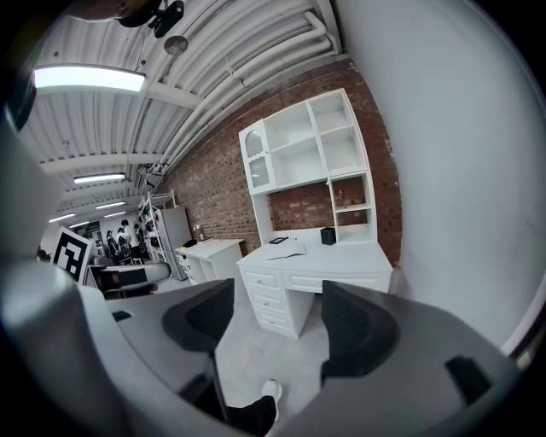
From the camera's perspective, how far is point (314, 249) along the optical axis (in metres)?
0.94

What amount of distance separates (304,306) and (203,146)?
2.74 metres

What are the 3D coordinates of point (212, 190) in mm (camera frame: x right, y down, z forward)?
(-1066, -468, 1993)

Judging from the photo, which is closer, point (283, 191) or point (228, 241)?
point (283, 191)

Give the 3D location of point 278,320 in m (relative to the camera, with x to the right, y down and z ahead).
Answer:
(0.020, 0.848, 0.916)

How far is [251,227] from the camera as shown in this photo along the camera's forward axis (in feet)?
5.67

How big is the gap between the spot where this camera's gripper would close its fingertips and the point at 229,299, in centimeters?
3.7

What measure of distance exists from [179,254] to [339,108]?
9.449 ft

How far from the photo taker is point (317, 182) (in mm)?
1201

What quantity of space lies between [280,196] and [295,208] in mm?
221

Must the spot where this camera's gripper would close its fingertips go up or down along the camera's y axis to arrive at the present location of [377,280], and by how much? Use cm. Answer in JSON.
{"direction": "down", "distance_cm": 25.8}

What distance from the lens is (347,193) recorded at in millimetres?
1086

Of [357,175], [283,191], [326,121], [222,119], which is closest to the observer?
[357,175]

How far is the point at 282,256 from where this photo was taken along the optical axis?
0.94m

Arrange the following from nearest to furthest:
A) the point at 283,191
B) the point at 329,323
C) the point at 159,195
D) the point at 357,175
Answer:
the point at 329,323 → the point at 357,175 → the point at 283,191 → the point at 159,195

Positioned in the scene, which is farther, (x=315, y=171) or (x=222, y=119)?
(x=222, y=119)

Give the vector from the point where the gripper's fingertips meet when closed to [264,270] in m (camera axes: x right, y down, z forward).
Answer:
(-0.071, 0.300, 0.747)

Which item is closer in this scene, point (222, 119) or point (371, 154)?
point (371, 154)

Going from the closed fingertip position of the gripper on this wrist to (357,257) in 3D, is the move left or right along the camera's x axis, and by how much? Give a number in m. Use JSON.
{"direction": "right", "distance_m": 0.496}

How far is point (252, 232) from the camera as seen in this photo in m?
1.74

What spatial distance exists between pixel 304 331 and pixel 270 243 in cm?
90.9

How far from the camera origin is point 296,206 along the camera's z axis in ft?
4.46

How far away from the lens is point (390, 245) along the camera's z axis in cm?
97.6

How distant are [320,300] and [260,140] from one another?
5.736 ft

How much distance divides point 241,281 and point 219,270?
1.339 feet

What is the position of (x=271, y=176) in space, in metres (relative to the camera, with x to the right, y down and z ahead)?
(-0.037, -0.362, 1.064)

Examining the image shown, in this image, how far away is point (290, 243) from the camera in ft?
3.90
